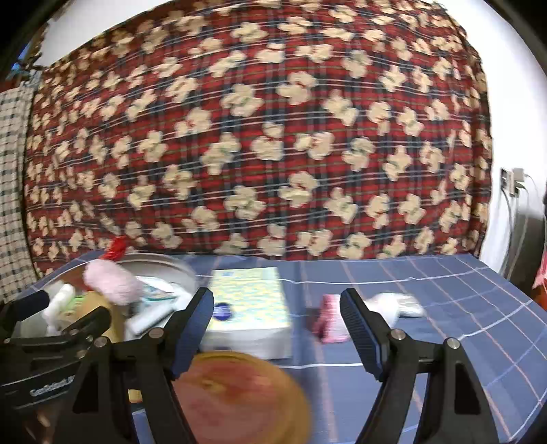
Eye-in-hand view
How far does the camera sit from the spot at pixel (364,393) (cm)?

Roughly 14.4cm.

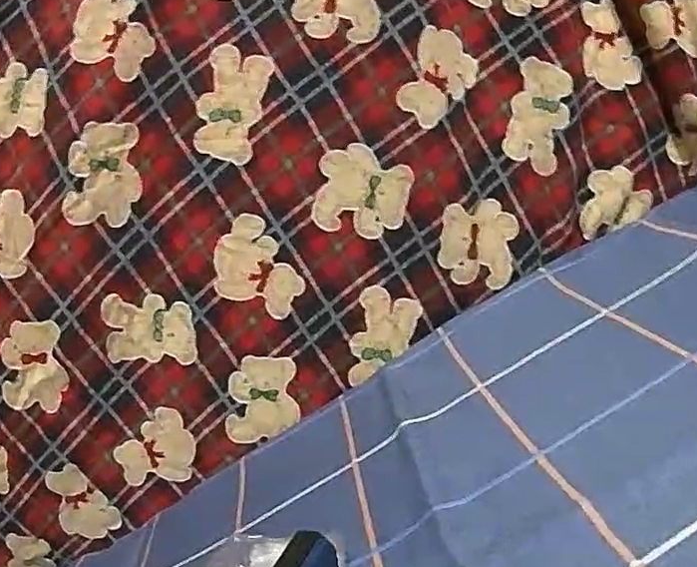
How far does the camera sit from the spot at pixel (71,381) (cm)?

Roughly 43.6cm.

